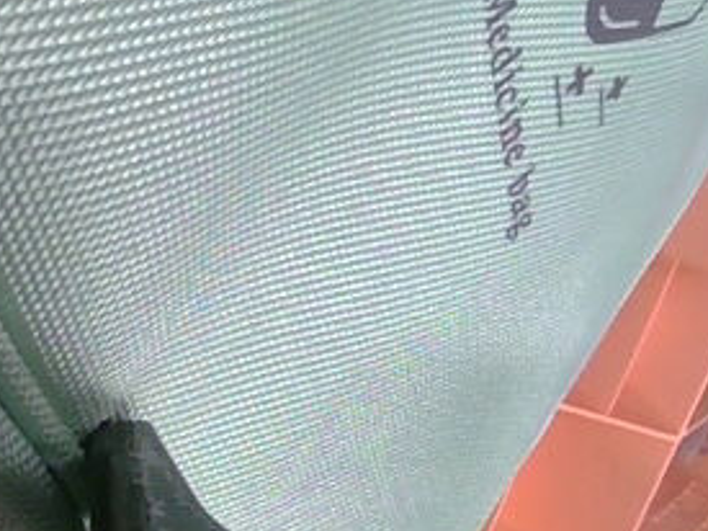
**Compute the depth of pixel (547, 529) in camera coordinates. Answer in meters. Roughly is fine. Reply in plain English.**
Looking through the camera, pixel (547, 529) is about 0.56 meters away.

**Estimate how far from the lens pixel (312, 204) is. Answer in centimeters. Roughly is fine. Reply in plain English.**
The z-distance from the camera to pixel (312, 204) is 15 centimeters.

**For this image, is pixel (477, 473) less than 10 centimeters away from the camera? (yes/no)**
No.

